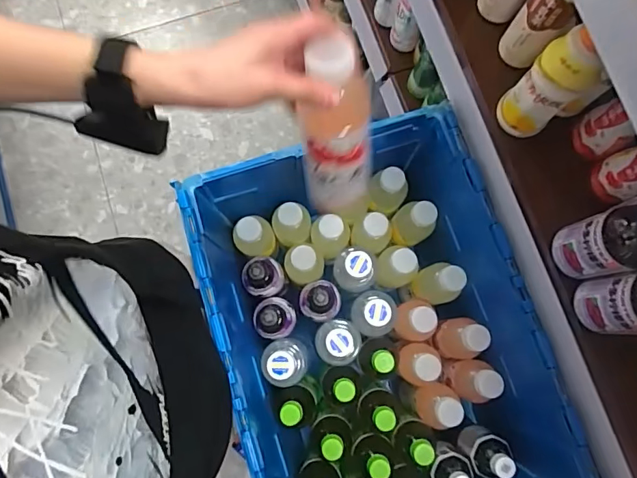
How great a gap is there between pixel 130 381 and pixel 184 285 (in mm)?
224

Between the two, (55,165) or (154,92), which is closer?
(154,92)

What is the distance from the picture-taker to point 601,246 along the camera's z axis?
0.511 meters

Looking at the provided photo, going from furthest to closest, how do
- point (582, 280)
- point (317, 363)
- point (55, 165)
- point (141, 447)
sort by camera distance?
point (55, 165), point (317, 363), point (582, 280), point (141, 447)

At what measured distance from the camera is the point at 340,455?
0.646m

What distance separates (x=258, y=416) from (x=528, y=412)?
0.401 metres

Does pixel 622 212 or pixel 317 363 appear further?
pixel 317 363

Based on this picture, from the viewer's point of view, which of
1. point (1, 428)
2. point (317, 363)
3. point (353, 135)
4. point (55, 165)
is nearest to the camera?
point (1, 428)

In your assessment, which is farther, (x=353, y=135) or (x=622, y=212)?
(x=622, y=212)

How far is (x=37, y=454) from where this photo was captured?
26.2cm

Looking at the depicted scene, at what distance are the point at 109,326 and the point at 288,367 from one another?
363mm

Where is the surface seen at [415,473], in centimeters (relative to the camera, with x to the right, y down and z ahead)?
(14.5, 35.1, 69.3)

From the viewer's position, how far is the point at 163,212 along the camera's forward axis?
4.643 feet

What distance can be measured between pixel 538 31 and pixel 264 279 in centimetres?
50.1

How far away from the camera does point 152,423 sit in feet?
1.134

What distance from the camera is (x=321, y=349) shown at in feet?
2.263

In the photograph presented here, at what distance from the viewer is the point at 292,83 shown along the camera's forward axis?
1.178 feet

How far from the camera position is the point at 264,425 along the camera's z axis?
0.679 meters

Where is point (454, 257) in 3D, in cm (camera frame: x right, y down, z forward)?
(22.2, 3.1, 75.9)

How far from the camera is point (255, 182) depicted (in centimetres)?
69.8

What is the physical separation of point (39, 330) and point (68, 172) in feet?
4.364

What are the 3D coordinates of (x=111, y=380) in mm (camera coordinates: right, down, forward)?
(-143, 97, 319)

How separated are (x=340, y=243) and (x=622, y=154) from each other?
425 mm
